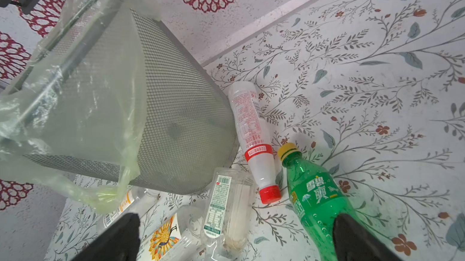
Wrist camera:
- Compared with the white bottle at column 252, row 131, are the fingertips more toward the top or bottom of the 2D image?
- bottom
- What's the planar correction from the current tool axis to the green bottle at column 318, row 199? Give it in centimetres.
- right 9.2 cm and down 9.5 cm
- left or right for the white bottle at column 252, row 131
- right
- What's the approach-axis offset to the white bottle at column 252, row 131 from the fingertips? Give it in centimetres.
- approx. 21.4 cm
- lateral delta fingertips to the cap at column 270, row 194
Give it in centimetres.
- right 4.9 cm
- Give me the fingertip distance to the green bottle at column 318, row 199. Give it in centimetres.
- approx. 16.3 cm
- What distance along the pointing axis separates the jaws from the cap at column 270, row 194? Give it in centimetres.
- approx. 14.3 cm
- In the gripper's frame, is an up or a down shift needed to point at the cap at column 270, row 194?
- down
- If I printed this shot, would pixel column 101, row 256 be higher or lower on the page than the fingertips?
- lower
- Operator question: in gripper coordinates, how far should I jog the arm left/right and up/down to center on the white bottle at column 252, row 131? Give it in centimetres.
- right 2.7 cm and down 8.6 cm
